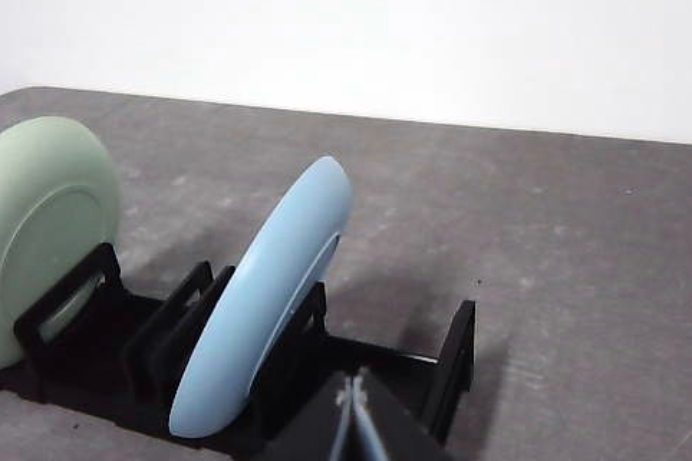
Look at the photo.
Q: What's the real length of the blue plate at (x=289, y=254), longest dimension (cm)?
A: Approximately 17.9 cm.
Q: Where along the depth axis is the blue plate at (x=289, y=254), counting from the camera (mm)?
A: The camera is 335 mm from the blue plate at (x=289, y=254).
